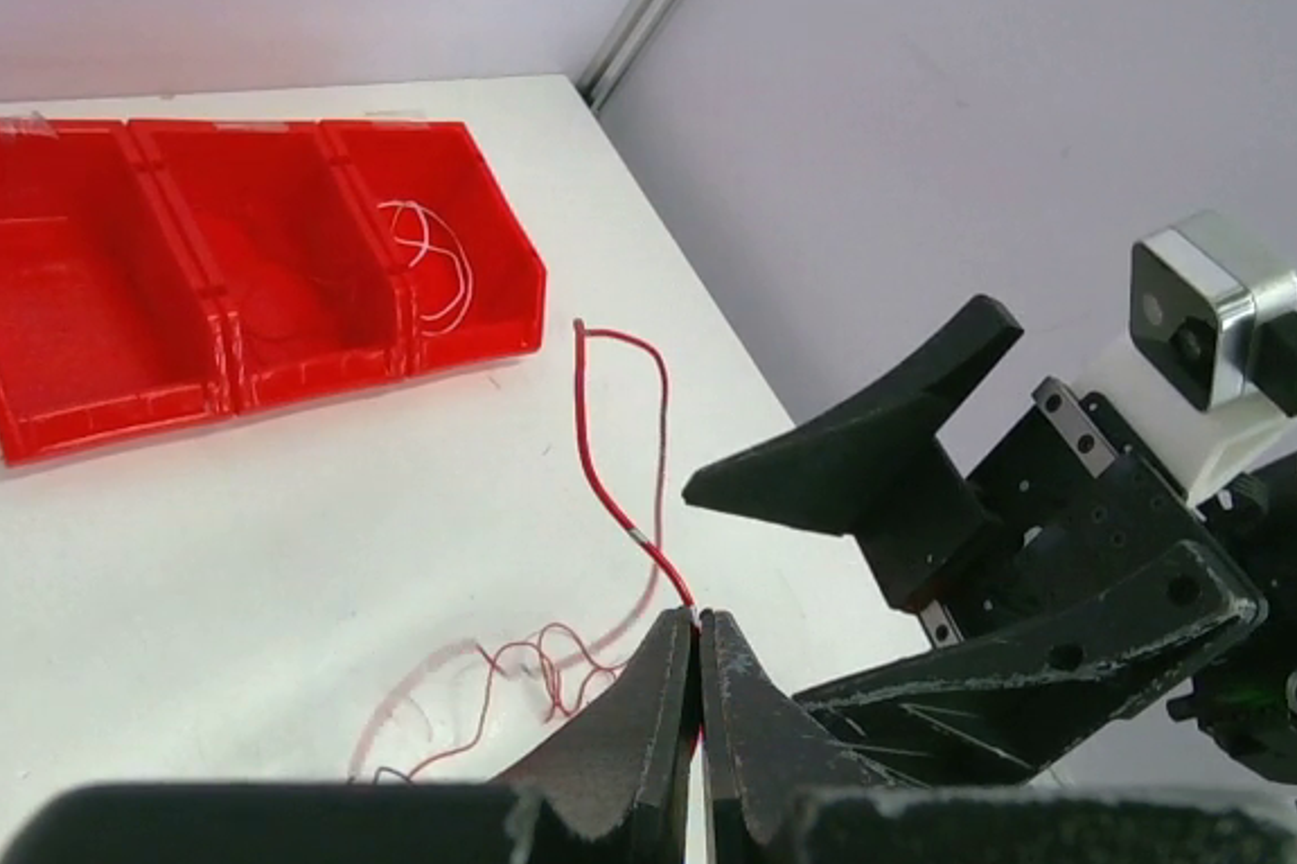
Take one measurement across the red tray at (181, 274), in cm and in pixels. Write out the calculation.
Actual size ≈ 18.8 cm
Edge pixels: (261, 125), (261, 407)
Size in the image = 407 − 125 = 282 px
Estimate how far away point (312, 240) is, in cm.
62.9
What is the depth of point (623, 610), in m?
0.694
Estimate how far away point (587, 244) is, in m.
0.828
